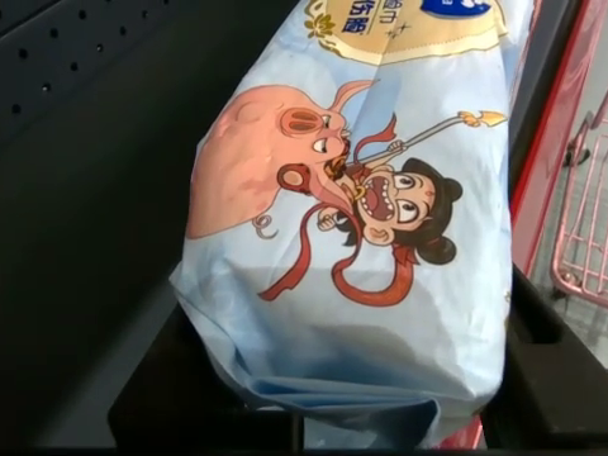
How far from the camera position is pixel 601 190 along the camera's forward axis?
47.93 inches

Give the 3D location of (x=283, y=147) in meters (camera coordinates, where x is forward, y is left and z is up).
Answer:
(0.103, 0.005, 0.020)

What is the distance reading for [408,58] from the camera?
0.112 m

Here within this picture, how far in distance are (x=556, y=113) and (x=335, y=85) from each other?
203mm

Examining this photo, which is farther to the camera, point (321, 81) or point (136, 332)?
point (136, 332)

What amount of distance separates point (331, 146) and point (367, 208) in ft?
0.067

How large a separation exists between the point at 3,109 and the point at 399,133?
28.5cm

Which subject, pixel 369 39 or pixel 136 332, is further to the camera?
pixel 136 332

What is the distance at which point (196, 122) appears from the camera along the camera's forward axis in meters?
0.302

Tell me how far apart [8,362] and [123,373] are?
0.064 m

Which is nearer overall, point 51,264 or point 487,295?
point 487,295

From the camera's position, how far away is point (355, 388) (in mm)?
80

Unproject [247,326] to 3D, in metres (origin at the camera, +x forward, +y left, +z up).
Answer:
(0.085, 0.011, -0.020)

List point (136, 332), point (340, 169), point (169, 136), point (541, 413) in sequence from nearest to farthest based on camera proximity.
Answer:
point (541, 413) < point (340, 169) < point (136, 332) < point (169, 136)

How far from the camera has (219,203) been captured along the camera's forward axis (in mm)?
97

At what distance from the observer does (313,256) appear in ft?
0.281

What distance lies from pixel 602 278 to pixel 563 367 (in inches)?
48.71

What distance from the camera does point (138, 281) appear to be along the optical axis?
225mm

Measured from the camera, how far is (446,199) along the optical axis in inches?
3.51

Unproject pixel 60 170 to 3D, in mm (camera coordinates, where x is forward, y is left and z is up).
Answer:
(278, 159, 38)

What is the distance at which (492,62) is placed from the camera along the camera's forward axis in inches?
4.26

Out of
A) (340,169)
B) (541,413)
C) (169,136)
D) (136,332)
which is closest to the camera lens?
(541,413)

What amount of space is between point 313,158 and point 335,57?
3.8 cm
